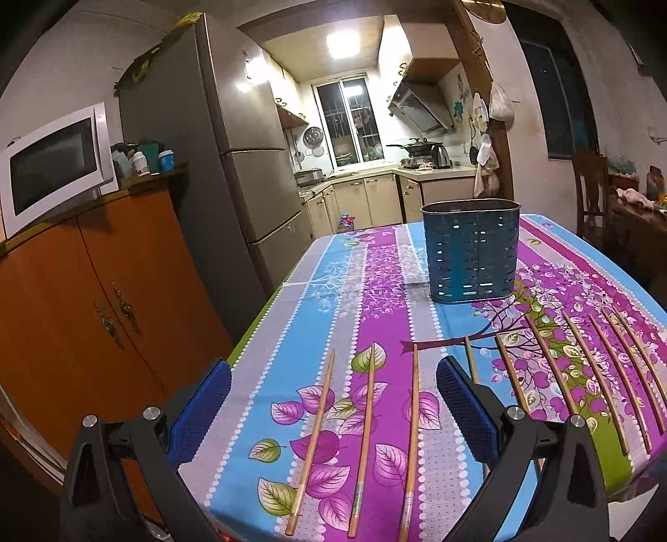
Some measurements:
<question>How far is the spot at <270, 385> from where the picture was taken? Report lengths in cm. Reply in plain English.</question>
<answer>The estimated depth of the spot at <270, 385> from the camera is 30.5 cm.</answer>
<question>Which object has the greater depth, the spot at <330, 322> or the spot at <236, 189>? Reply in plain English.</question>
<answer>Looking at the spot at <330, 322> and the spot at <236, 189>, the one further back is the spot at <236, 189>.</answer>
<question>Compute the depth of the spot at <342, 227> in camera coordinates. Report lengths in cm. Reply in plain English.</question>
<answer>Seen from the camera, the spot at <342, 227> lies at a depth of 284.5 cm.</answer>
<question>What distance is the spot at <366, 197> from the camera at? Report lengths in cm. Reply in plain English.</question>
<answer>The spot at <366, 197> is at a depth of 304.7 cm.</answer>
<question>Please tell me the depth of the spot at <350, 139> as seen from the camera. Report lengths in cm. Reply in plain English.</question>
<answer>The camera's distance to the spot at <350, 139> comes out to 320.9 cm.</answer>
